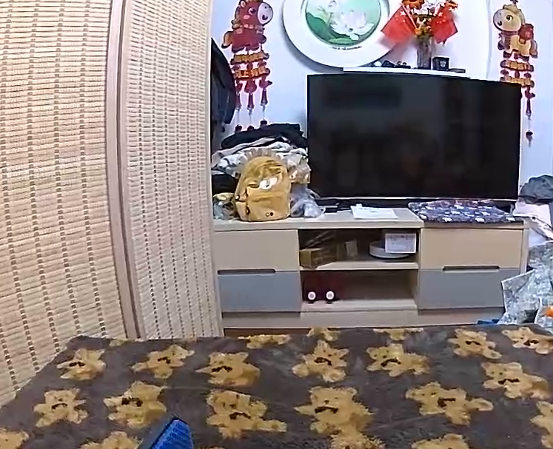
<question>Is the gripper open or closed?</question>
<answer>Can't tell from this view</answer>
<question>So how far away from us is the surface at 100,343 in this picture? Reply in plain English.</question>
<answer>Relative to the camera, the surface at 100,343 sits at a depth of 0.91 m.</answer>
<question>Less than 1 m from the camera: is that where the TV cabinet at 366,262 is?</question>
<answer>No</answer>
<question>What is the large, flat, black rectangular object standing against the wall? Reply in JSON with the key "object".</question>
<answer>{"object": "television"}</answer>
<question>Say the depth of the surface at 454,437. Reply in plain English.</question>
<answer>The camera is separated from the surface at 454,437 by 0.51 m.</answer>
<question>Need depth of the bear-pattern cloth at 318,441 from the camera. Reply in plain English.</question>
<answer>The distance from the camera to the bear-pattern cloth at 318,441 is 0.54 m.</answer>
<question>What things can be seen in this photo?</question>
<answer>A bear-patterned blanket, a woven folding screen, a TV on a cabinet, a yellow backpack, piled clothes, flowers in a vase, a round framed picture and red hanging decorations are in view.</answer>
